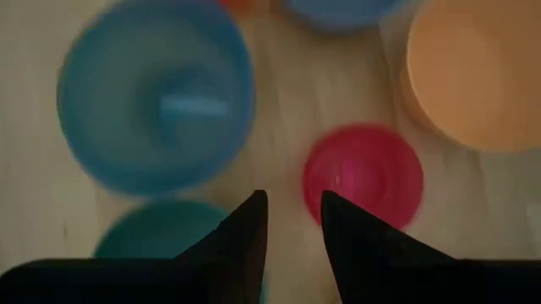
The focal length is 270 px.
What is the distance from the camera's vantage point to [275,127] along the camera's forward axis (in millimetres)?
306

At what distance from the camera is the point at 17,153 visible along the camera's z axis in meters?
0.30

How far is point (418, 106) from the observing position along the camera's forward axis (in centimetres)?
25.4

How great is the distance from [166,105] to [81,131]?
0.263ft

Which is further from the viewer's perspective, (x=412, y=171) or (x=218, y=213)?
(x=412, y=171)

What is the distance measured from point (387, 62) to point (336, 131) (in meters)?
0.10

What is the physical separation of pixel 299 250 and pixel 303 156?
104mm

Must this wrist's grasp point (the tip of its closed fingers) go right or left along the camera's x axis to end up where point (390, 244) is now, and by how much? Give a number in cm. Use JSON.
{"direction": "right", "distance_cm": 1.8}

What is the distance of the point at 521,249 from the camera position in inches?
12.28

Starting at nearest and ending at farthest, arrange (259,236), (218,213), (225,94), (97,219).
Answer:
1. (259,236)
2. (218,213)
3. (225,94)
4. (97,219)

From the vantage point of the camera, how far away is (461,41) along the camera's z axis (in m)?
0.32

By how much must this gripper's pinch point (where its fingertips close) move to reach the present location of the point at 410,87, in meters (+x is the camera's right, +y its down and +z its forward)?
(0.116, -0.081, 0.139)

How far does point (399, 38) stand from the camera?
31.4cm

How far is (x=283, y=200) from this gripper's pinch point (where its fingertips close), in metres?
0.20

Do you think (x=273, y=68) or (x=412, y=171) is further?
(x=273, y=68)

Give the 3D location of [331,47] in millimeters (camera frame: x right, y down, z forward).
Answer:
(68, -122, 311)

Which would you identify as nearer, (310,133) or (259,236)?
(259,236)

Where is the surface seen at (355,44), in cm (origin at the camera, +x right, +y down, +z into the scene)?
(9.5, -12.6, 31.2)

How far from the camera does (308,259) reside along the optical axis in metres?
0.30

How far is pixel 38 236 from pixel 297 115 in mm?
314

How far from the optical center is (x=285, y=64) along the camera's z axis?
0.31 meters

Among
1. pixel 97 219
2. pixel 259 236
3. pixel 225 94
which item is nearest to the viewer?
pixel 259 236

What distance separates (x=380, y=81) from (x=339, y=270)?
10.81 inches

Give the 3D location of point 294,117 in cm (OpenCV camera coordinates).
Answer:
(2.5, -4.1, 30.7)

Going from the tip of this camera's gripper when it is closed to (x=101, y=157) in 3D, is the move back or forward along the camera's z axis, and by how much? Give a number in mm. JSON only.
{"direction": "forward", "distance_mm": 114}

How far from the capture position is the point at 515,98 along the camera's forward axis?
0.29 metres

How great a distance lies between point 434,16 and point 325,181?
0.21 m
